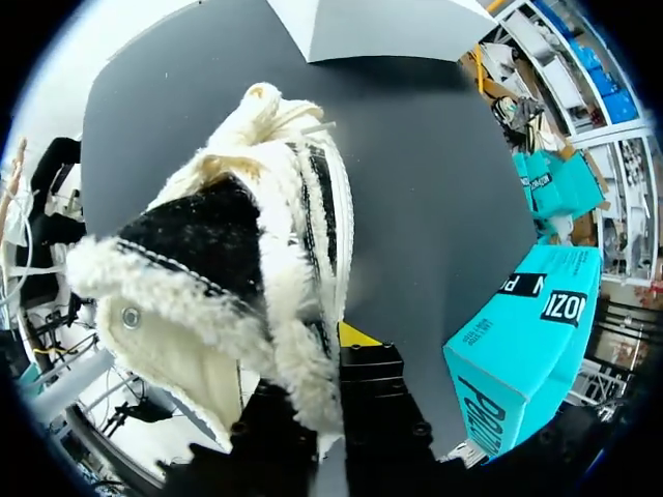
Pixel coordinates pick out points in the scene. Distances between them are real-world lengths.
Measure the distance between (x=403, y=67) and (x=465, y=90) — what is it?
12.5 cm

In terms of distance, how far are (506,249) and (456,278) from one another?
0.12 metres

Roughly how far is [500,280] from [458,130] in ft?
0.78

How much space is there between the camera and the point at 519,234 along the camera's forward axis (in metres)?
0.28

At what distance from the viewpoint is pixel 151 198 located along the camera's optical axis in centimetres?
18.1

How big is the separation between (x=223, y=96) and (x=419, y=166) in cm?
25.2

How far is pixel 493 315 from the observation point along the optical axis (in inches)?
9.10

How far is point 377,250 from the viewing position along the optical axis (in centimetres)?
22.8

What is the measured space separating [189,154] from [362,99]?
0.693ft

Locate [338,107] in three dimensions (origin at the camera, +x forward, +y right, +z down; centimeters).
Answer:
(21.5, 0.5, -16.1)

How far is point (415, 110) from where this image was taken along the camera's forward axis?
23.2 centimetres

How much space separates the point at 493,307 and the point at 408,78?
35.1 cm

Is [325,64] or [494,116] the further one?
[494,116]

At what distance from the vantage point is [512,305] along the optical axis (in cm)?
21.7

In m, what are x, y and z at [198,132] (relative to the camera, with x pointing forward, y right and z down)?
(0.188, -0.154, -0.130)

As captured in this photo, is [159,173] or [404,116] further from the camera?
[404,116]

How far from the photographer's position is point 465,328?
0.811 ft

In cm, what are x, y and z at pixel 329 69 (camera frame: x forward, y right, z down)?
(21.1, -0.5, -22.5)

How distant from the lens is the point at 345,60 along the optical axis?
21.4cm

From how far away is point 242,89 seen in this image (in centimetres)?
19.4
